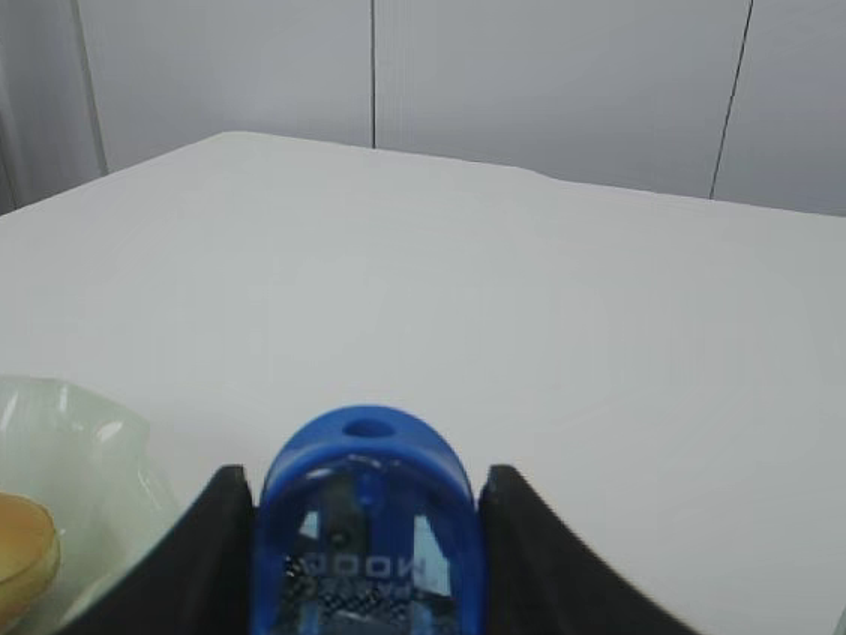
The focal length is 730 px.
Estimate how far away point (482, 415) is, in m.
0.417
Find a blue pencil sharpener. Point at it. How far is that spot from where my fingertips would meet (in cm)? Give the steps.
Where the fingertips would meet: pixel (362, 486), depth ≈ 12.1 cm
Blue pencil sharpener: pixel (371, 566), depth ≈ 10.3 cm
Ahead = object depth − fingertip depth = 10.3 − 12.1 = -1.8 cm
Right of the fingertips ≈ 0.1 cm
Down from the fingertips ≈ 0.7 cm
Distance = √(ahead² + right² + down²) = √((-1.8)² + 0.1² + 0.7²) = 1.9 cm
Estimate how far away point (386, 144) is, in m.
0.946
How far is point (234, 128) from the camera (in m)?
1.039
